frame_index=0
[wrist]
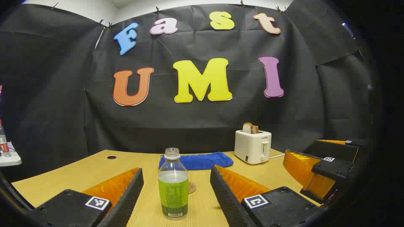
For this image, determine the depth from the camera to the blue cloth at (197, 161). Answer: 56.8 cm
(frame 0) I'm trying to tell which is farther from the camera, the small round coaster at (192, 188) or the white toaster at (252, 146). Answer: the white toaster
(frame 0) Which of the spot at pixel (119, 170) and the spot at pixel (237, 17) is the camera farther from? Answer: the spot at pixel (237, 17)
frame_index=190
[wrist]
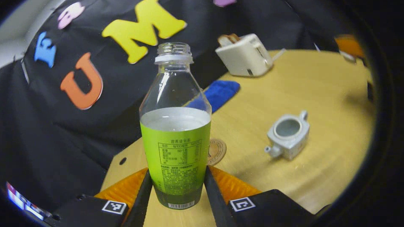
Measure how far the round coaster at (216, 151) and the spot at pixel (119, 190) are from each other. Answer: 23.4 cm
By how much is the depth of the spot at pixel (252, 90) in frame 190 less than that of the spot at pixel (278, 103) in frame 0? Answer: 34.6 cm
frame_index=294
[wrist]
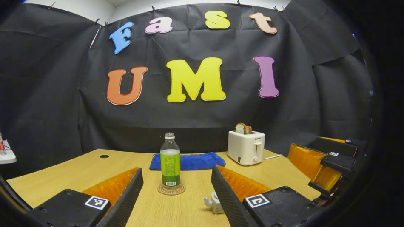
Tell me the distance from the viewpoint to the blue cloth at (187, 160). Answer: 57.8 cm
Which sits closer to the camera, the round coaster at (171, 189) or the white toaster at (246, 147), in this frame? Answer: the round coaster
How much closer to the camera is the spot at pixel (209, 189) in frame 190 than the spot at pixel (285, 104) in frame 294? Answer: 65.0 cm
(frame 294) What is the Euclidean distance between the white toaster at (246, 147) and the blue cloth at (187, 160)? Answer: 26.6 cm
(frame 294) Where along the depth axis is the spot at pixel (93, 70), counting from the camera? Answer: 73.7 cm
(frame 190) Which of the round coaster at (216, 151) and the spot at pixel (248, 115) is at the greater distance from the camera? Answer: the spot at pixel (248, 115)
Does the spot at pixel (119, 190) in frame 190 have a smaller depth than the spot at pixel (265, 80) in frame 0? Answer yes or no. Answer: yes
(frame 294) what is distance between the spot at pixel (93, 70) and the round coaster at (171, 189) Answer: 103.9 cm
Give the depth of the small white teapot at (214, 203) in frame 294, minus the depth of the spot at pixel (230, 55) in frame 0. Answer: -56.6 cm
